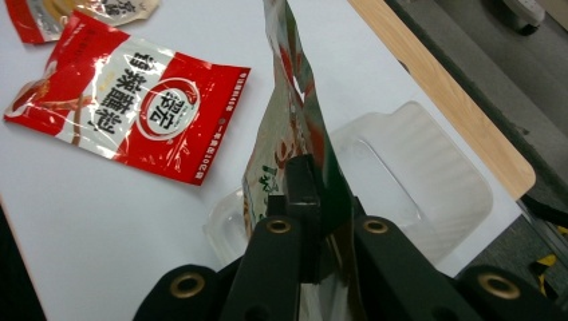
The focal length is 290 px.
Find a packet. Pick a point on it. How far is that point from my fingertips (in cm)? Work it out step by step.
Where the fingertips would meet: pixel (306, 177), depth ~ 11.2 cm
Packet: pixel (133, 100), depth ~ 32.5 cm
Ahead = object depth - fingertip depth = 32.5 - 11.2 = 21.3 cm
Right of the fingertips ~ -17.7 cm
Down from the fingertips ~ -7.3 cm
Total distance = sqrt(ahead**2 + right**2 + down**2) = sqrt(21.3**2 + (-17.7)**2 + (-7.3)**2) = 28.6 cm
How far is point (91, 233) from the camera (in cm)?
27.3
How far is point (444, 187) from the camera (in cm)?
30.9
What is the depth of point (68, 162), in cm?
29.3
